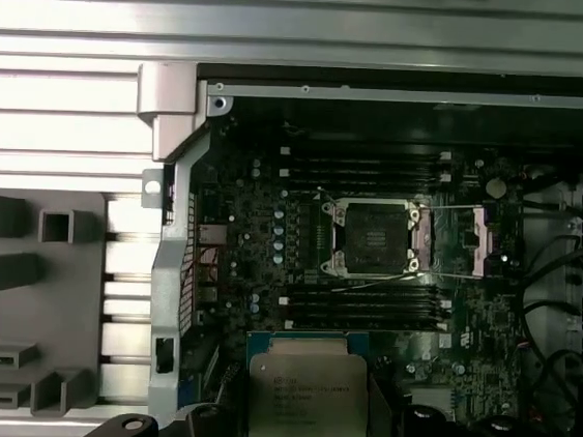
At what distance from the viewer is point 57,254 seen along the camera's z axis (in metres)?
0.39

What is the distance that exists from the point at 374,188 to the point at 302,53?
0.15m

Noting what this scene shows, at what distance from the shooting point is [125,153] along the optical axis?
0.40 m

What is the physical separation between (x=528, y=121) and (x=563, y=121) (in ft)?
0.07

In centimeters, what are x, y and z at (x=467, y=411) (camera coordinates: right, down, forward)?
(16.6, 18.2, 38.6)

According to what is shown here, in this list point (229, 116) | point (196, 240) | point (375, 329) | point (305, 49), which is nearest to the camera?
point (229, 116)

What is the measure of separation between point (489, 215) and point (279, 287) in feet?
0.70

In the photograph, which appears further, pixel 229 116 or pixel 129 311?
pixel 129 311

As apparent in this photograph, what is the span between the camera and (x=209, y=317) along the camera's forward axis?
0.37 meters

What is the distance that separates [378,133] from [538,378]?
0.931 ft

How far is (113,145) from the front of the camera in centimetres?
39.8

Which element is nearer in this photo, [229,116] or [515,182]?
[229,116]

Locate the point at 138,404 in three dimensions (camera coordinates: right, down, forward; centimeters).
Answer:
(-14.8, 18.0, 39.0)

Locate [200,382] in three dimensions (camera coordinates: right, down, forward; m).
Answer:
(-0.061, 0.111, 0.274)

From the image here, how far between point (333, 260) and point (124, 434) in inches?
11.68

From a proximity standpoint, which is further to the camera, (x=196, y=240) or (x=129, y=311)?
(x=129, y=311)

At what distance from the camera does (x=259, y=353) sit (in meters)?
0.15

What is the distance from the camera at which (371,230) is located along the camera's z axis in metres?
0.39

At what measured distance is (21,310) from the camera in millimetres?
383

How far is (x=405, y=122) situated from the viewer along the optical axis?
309 millimetres

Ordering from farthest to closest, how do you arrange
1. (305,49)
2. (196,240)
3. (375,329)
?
(305,49) > (375,329) > (196,240)

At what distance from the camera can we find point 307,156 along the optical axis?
38.6cm

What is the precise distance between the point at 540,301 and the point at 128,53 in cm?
47.6
